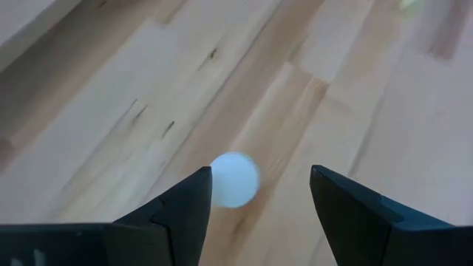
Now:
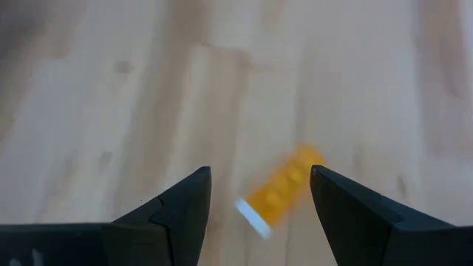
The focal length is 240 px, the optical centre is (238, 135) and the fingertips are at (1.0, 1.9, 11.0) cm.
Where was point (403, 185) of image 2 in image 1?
out of view
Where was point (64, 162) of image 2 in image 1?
[133, 115]
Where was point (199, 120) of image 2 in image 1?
[264, 126]
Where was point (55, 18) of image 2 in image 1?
out of view
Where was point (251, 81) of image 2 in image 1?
[324, 112]
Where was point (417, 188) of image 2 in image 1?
out of view
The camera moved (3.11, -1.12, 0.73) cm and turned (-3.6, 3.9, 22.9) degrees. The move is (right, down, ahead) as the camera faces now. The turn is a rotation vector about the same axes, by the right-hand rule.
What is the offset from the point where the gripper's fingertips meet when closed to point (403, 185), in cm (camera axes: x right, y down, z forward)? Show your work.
Match in image 1: out of view, so can't triangulate
Estimated depth: about 16.5 cm
Right of the camera: about 11.5 cm
Down from the camera: about 3.5 cm
From the fingertips = (right, down, depth) - fingertips = (11.5, 3.5, 16.5) - (1.0, 1.9, 11.0) = (10.5, 1.6, 5.5) cm
Between the fingers? no
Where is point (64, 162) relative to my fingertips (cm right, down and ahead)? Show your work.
Match in image 1: (133, 115)
Lens distortion: small
With the camera's turn undone = (133, 115) rotated by (3.6, -3.9, -22.9) degrees = (111, 147)
Disparity in x = 111 - 64 = 47 px
Pixels from centre = 111 - 238 = -127 px
Depth = (focal length * move right - pixels from centre * move ahead) / disparity = (240 * 3.11 - (-127) * 0.73) / 47 = (746.4 - (-92.71)) / 47 = 839.11 / 47 = 17.9 cm
Right of the camera: about -13.2 cm
Down from the camera: about 2.1 cm
From the fingertips = (right, down, depth) - fingertips = (-13.2, 2.1, 17.9) - (1.0, 1.9, 11.0) = (-14.2, 0.2, 6.9) cm
Between the fingers? no
